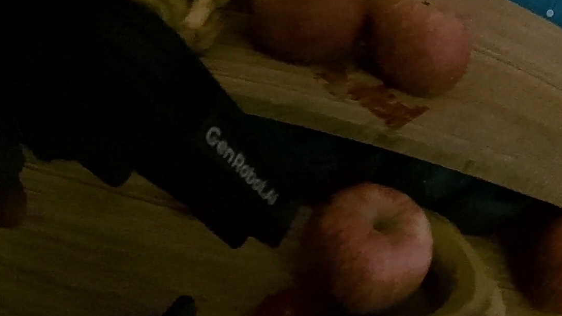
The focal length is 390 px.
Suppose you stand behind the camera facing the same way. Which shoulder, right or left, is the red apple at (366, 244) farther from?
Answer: left
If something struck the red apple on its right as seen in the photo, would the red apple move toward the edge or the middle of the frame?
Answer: the middle
